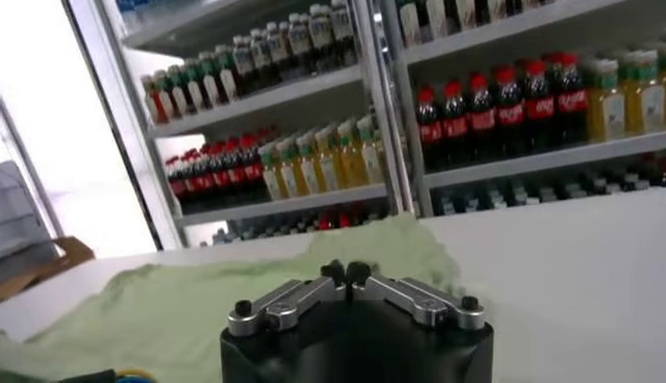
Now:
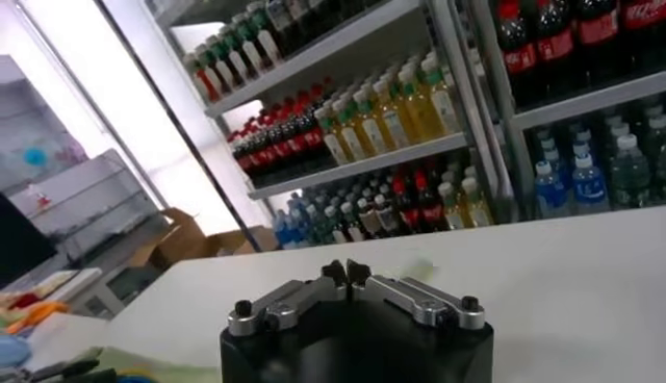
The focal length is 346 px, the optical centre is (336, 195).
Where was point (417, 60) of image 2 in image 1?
[354, 120]
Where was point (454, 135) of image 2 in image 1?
[376, 186]
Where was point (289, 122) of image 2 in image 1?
[233, 154]
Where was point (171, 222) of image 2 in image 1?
[62, 254]
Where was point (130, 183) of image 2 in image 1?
[22, 203]
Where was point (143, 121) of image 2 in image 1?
[62, 137]
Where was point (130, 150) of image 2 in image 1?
[34, 166]
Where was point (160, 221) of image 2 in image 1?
[48, 251]
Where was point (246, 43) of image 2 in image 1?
[207, 77]
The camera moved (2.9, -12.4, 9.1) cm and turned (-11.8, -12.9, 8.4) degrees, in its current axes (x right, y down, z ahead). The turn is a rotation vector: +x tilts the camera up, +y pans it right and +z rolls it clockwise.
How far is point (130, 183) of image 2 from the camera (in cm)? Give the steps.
In image 1: (22, 203)
Lens distortion: small
Without the rotation = (22, 203) rotated by (11.8, 12.9, -8.4) degrees = (140, 170)
Shift in y = 170 - 183 = -13 px
Pixels from centre = 170 - 195 = -25 px
Depth = (focal length * move down - pixels from centre * move ahead) / shift = (346 * (-12.4) - (-25) * 9.1) / (-13) = (-4290.4 - (-227.5)) / (-13) = -4062.9 / (-13) = 312.5 cm
